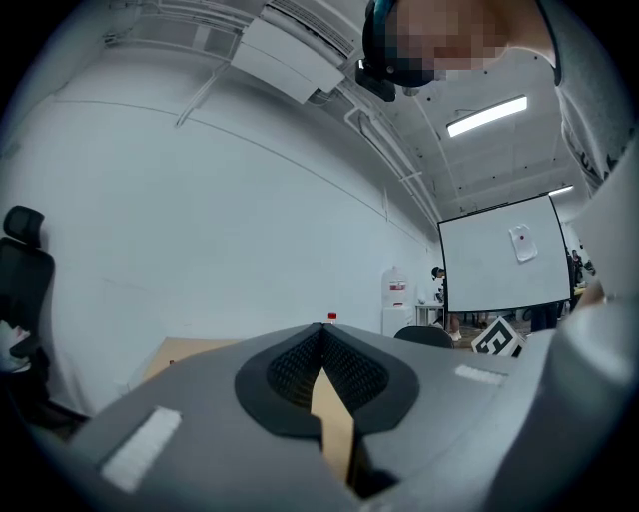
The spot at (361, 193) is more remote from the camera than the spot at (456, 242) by two feet.
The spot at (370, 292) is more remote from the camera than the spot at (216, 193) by three feet.
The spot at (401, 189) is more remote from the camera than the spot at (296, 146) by six feet.
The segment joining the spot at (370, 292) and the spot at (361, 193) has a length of four feet.
